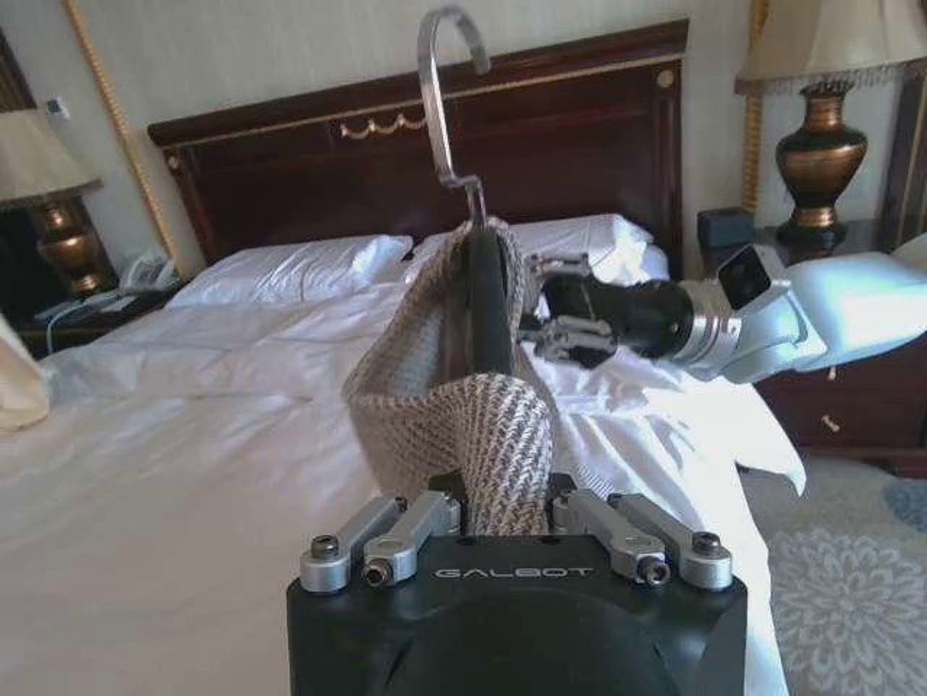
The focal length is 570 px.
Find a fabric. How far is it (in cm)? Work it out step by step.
Position in the image: (323, 268)
Endpoints: (185, 286), (401, 260)
Size in the image = √((401 − 185)² + (286 − 260)²) = 218 px
Real size ≈ 78.8 cm
Depth = focal length × real size ÷ size in the image = 570 × 78.8 ÷ 218 = 206.0 cm
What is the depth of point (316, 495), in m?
0.939
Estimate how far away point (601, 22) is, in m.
1.708
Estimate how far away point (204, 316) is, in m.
1.729
